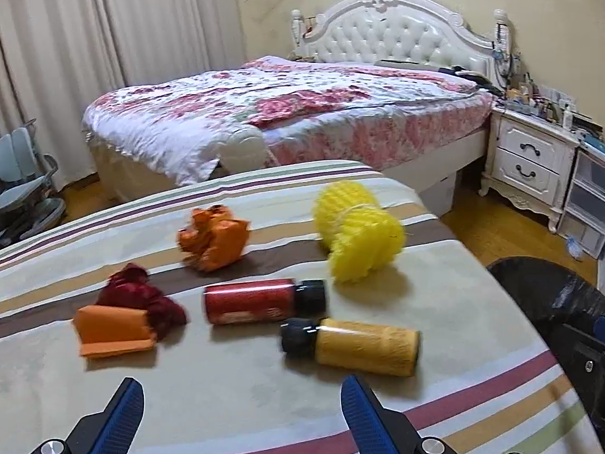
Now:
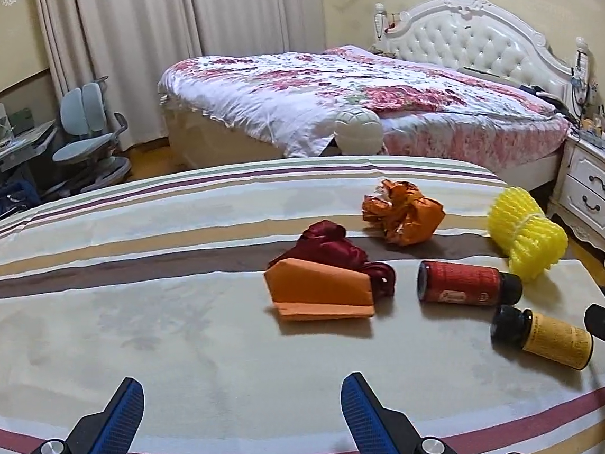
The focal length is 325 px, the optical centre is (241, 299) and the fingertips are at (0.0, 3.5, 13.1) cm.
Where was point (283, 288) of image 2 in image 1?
[84, 332]
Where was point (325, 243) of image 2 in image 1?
[120, 286]
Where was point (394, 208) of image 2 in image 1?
[199, 236]
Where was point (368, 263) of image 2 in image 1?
[154, 299]
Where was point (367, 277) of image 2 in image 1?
[144, 313]
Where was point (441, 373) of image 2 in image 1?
[212, 397]
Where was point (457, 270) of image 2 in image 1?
[238, 290]
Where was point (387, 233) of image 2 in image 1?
[198, 260]
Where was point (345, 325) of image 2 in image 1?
[136, 357]
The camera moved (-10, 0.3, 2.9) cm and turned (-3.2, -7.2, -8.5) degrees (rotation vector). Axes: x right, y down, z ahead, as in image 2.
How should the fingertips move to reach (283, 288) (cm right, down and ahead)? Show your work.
Match in image 1: (84, 332)
Lens distortion: too large to triangulate
Depth by eye ≈ 17.6 cm
Right of the camera = (x - centre x) * depth / focal length = (283 - 241) * 17.6 / 325 = 2.3 cm
Down from the camera = (y - centre y) * depth / focal length = (288 - 299) * 17.6 / 325 = -0.6 cm
Offset = (right, down, depth) - fingertips = (2.3, -0.6, 17.6) - (0.0, 3.5, 13.1) = (2.3, -4.1, 4.5) cm
If I closed now, would that point be between the fingertips? no
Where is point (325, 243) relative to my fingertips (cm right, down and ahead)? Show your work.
Match in image 1: (120, 286)
Lens distortion: small
Without the rotation = (120, 286) rotated by (3.2, 7.2, 8.5) degrees = (168, 254)
Disparity in x = 168 - 325 = -157 px
Pixels from centre = 168 - 241 = -73 px
Depth = (focal length * move right - pixels from centre * move ahead) / disparity = (325 * (-10) - (-73) * 2.9) / (-157) = (-3250 - (-211.7)) / (-157) = -3038.3 / (-157) = 19.4 cm
Right of the camera ≈ 5.2 cm
Down from the camera ≈ -3.5 cm
Offset = (right, down, depth) - fingertips = (5.2, -3.5, 19.4) - (0.0, 3.5, 13.1) = (5.2, -7.0, 6.3) cm
If I closed now, would that point be between the fingertips? no
